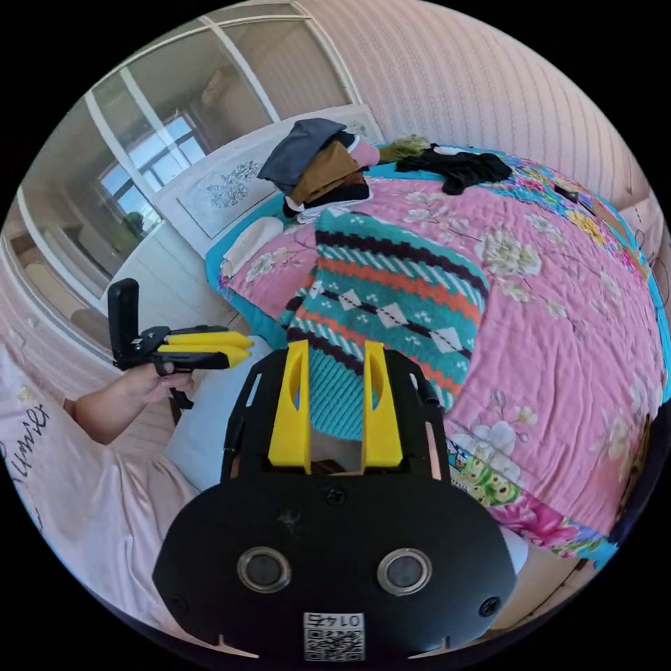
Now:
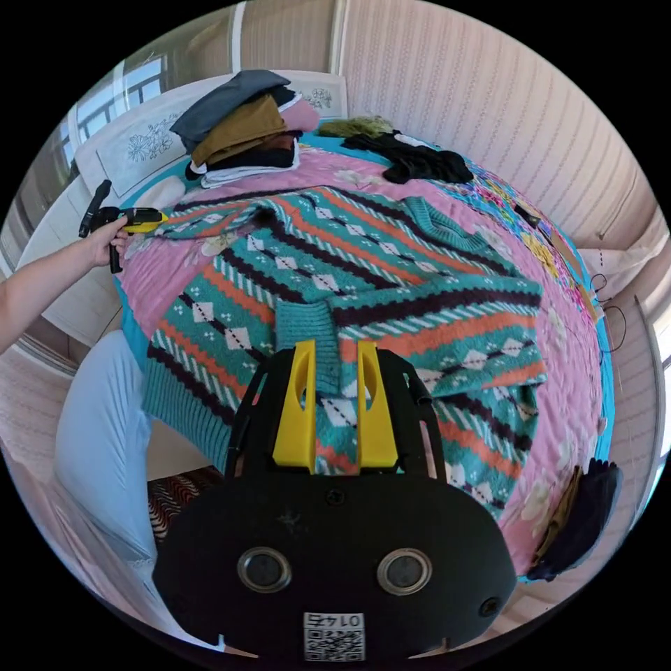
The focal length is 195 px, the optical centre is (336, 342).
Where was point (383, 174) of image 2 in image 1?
[442, 189]
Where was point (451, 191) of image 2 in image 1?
[499, 190]
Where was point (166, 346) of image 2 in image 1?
[320, 332]
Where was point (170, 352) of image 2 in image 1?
[326, 335]
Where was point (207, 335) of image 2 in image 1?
[358, 319]
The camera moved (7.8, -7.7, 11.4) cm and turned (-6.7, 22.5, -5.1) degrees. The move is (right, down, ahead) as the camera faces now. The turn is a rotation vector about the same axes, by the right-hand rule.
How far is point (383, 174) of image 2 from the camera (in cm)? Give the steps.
In image 1: (442, 189)
Lens distortion: too large to triangulate
Estimated depth ≈ 46.0 cm
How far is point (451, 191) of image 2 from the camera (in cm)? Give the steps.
In image 1: (499, 190)
Lens distortion: too large to triangulate
Estimated depth ≈ 50.3 cm
